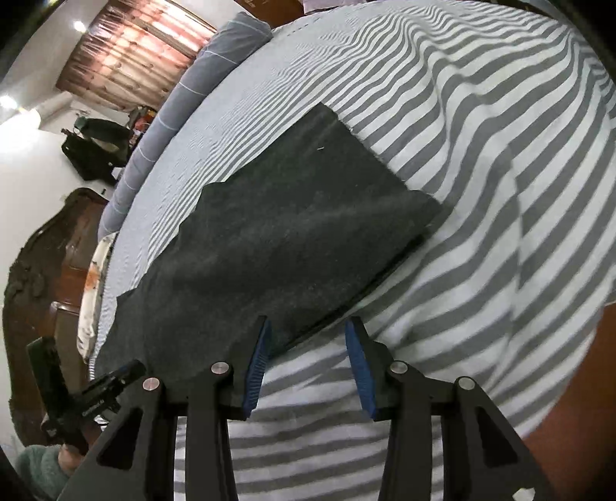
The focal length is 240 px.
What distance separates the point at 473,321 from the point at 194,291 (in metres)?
0.203

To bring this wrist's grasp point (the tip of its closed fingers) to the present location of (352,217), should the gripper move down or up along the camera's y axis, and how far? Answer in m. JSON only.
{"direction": "up", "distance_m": 0.059}

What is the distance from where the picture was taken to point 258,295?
0.150 m

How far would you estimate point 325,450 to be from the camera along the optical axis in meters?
0.091

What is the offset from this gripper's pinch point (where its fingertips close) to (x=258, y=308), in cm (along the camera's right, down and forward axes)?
(-3.2, -0.6, 1.8)

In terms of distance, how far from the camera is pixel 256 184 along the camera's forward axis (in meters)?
0.177

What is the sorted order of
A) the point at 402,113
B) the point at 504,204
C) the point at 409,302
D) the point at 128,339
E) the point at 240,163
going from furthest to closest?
the point at 128,339
the point at 240,163
the point at 402,113
the point at 409,302
the point at 504,204

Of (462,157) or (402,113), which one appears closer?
(462,157)

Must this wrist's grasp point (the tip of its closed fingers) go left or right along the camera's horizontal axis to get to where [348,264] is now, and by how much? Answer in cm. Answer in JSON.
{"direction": "right", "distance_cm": 2.1}

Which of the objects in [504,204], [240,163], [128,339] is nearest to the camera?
[504,204]

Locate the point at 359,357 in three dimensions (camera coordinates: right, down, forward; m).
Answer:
(0.021, 0.038, 0.086)

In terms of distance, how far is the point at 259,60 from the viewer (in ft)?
1.587

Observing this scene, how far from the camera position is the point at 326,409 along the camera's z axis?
0.102 metres

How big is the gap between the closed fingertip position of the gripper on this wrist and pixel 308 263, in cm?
3.5

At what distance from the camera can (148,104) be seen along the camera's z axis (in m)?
2.223

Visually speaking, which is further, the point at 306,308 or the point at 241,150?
the point at 241,150

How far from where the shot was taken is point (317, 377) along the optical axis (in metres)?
0.111

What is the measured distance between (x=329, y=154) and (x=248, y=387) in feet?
0.450

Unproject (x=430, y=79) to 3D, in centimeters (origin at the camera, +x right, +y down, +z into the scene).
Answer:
(8.6, -12.5, 11.1)

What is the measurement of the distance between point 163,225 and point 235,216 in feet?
0.748

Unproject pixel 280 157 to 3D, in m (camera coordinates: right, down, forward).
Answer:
(-0.020, -0.080, 0.171)

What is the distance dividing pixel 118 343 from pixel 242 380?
17.50 inches

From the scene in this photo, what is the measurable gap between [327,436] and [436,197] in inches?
5.20

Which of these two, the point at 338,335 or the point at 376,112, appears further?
the point at 376,112

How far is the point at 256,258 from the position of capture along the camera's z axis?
15.0 centimetres

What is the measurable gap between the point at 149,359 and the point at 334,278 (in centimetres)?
26.3

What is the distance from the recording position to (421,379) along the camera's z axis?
0.212ft
